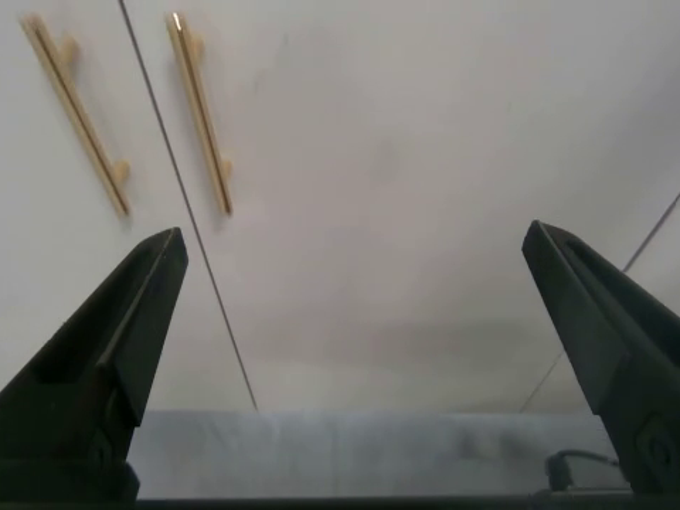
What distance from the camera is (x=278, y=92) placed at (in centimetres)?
30.7

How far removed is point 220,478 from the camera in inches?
32.07

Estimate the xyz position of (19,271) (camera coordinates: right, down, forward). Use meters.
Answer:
(-0.334, 0.017, 0.464)

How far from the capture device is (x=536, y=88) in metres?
0.307

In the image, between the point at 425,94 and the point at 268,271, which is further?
the point at 268,271

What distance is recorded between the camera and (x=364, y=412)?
0.887 m

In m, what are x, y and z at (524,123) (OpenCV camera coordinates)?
(0.131, -0.093, 0.331)

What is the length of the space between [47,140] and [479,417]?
2.717ft

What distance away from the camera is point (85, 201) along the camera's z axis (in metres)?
0.386

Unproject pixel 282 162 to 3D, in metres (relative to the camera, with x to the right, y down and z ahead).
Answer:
(-0.044, -0.071, 0.355)

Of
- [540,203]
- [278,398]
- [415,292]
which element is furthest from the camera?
[278,398]

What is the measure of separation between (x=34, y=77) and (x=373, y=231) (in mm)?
280

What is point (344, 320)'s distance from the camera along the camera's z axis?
1.788ft

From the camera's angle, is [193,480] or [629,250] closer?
[629,250]

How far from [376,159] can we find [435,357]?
1.164ft

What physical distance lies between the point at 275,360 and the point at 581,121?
0.459 metres

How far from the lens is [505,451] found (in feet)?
2.753

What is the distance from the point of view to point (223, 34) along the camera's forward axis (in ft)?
0.901

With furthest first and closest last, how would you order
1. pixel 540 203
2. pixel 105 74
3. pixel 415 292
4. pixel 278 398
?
pixel 278 398 > pixel 415 292 > pixel 540 203 > pixel 105 74

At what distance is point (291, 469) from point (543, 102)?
74.0cm

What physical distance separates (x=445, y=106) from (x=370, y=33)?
75 mm

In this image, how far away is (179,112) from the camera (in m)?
0.318

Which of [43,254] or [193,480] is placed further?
[193,480]
